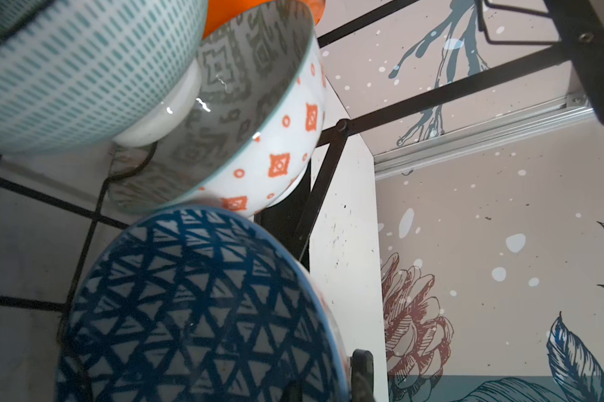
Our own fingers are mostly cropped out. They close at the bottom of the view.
how far from the white bowl at 230,159 are the gripper tips right now
Use centimetres. Tell me briefly. Answer: Something like 8.1cm.
Is the teal bowl at 98,14 on the left or right of the gripper as seen in the photo? Tell me briefly. Answer: left
need the TCP aimed at the teal bowl at 98,14, camera frame up or down? Answer in a sentence. Answer: Go up to aim at the teal bowl at 98,14.
